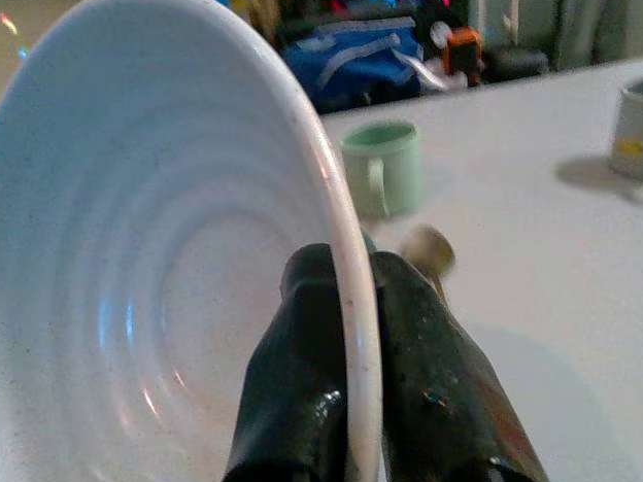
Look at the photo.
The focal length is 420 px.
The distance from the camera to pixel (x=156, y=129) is 121 mm.
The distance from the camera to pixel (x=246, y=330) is 129 mm.
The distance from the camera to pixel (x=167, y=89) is 108 mm.
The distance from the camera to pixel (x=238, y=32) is 65 mm.
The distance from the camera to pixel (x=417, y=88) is 849 mm.
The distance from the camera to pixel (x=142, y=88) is 109 mm.
